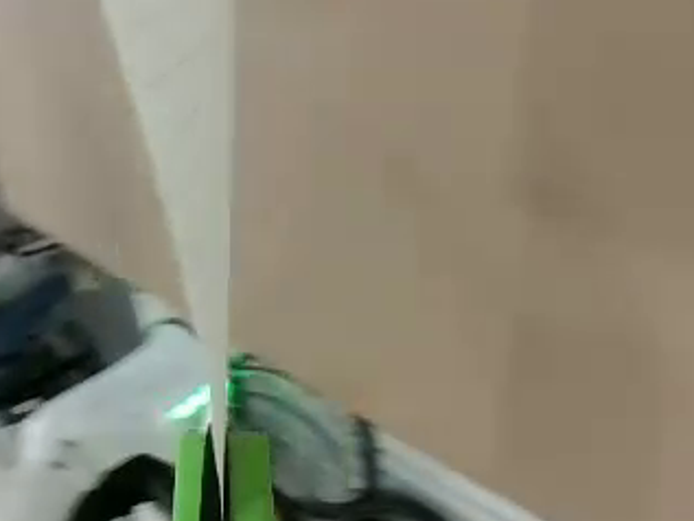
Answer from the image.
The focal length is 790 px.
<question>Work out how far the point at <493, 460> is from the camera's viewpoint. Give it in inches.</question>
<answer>~19.2 inches</answer>
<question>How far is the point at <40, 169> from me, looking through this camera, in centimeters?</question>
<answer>~81.5 centimeters</answer>
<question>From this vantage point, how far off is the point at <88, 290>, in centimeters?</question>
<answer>~303.1 centimeters</answer>
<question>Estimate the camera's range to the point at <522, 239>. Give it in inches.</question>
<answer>~15.9 inches</answer>
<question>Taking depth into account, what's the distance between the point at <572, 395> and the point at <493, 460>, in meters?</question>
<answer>~0.090 meters</answer>
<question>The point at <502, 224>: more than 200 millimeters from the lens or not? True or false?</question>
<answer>true</answer>
